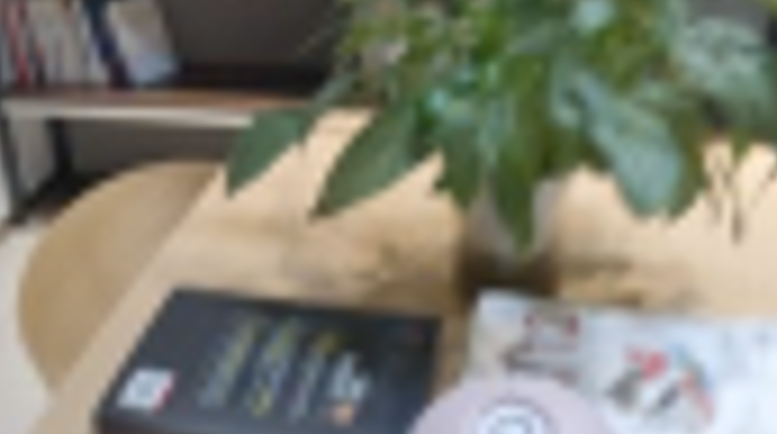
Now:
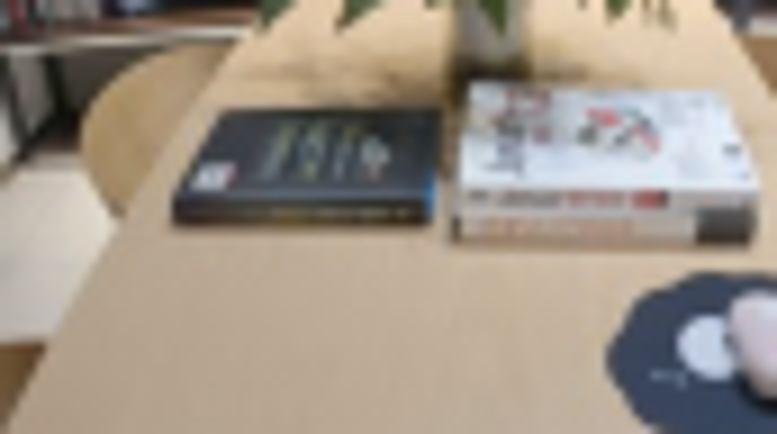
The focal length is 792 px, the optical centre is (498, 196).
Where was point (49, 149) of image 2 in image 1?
[44, 215]
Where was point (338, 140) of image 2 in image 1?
[306, 357]
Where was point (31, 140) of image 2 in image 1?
[28, 202]
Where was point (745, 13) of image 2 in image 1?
out of view
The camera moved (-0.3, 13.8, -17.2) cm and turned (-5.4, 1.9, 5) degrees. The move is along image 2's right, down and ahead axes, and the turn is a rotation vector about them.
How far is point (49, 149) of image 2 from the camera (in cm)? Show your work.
In image 1: (44, 215)
Lens distortion: too large to triangulate
Estimated depth: about 235.1 cm
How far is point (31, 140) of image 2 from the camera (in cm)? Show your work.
In image 1: (28, 202)
Lens distortion: too large to triangulate
Estimated depth: about 239.4 cm
